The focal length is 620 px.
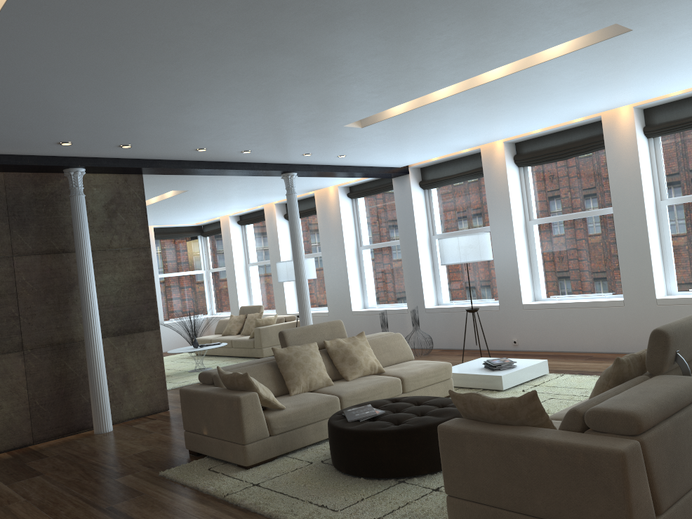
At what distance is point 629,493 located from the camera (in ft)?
8.40

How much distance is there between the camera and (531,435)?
2909mm

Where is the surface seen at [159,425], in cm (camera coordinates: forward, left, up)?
(682, 204, -181)

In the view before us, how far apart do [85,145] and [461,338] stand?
19.9ft

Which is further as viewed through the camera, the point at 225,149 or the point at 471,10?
the point at 225,149

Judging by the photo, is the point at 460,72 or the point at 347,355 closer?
the point at 460,72

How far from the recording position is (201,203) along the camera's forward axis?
1165 centimetres

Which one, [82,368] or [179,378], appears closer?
[82,368]

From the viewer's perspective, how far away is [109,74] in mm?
4333

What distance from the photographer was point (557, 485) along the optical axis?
2779mm

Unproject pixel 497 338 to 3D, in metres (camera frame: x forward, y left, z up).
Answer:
(9.20, -2.24, -1.17)

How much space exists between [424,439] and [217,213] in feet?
33.5

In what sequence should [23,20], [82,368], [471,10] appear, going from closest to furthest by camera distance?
[23,20] → [471,10] → [82,368]

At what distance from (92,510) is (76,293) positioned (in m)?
3.24

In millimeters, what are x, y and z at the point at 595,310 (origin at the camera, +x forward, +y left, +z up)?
(8040, -3227, -654)

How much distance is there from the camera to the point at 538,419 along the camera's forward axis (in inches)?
120

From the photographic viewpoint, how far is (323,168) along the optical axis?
355 inches

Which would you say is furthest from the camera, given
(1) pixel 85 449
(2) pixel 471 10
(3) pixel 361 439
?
(1) pixel 85 449

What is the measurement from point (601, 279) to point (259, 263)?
8.05 meters

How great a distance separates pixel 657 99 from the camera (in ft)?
23.9

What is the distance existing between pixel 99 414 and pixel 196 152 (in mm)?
3091

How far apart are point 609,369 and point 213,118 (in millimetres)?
4064

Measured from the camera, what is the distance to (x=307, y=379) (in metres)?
5.67
